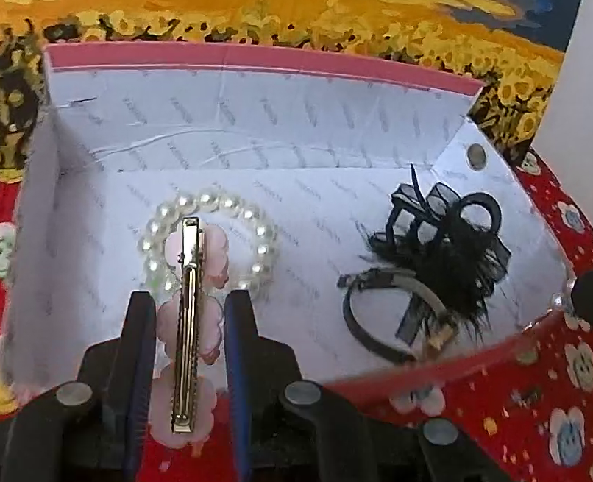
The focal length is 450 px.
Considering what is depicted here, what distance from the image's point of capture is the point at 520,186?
27.2 cm

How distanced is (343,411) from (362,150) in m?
0.251

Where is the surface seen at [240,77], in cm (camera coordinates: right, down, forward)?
(-2.9, -8.9, 23.3)

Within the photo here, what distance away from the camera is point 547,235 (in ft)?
0.825

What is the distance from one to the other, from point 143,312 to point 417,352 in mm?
164

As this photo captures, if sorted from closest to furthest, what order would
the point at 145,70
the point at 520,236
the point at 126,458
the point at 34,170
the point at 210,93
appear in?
the point at 126,458 < the point at 34,170 < the point at 145,70 < the point at 210,93 < the point at 520,236

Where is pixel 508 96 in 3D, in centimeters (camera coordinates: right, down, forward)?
(18.3, -11.1, 33.3)

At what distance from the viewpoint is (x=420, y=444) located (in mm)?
72

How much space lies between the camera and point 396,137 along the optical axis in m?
0.306

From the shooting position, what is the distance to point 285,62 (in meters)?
0.233

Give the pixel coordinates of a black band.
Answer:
[378, 317]

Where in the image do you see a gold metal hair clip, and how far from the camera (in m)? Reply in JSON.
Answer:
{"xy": [188, 332], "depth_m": 0.116}

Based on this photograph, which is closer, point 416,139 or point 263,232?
point 263,232

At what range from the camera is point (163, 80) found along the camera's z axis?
0.220 meters

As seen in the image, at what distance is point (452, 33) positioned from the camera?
0.910 ft

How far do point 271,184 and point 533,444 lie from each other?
0.745ft

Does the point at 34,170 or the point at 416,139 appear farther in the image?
the point at 416,139

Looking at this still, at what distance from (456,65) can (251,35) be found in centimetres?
15.6

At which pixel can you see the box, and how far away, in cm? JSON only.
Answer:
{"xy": [36, 243], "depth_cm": 18.3}

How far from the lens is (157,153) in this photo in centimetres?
26.0
